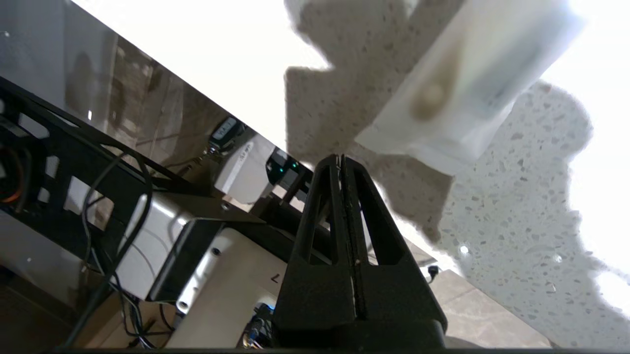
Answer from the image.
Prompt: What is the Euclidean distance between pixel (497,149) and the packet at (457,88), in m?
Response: 0.09

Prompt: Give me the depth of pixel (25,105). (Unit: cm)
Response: 32

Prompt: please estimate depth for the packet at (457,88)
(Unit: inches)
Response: 3

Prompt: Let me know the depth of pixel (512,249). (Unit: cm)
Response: 18

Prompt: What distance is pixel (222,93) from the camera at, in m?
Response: 0.18

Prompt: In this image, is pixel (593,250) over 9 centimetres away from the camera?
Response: Yes.

